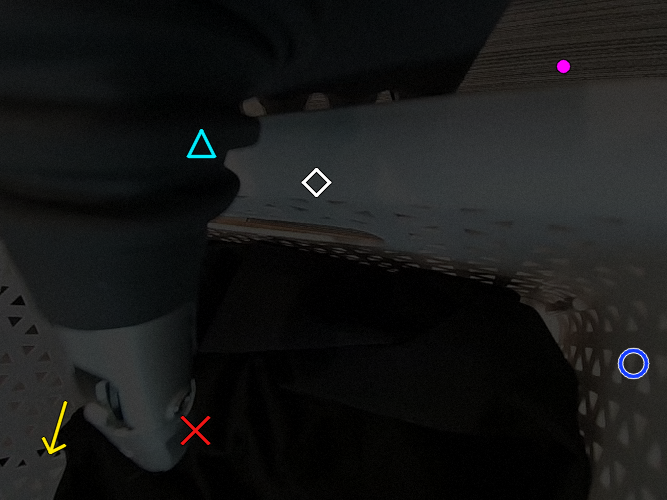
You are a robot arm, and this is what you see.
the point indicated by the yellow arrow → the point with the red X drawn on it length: 13 cm
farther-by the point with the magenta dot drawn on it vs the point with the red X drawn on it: 33 cm
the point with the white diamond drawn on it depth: 8 cm
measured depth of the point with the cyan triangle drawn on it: 5 cm
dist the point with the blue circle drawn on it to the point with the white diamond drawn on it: 11 cm
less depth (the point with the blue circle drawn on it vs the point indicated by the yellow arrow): the point with the blue circle drawn on it
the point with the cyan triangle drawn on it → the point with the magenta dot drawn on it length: 68 cm
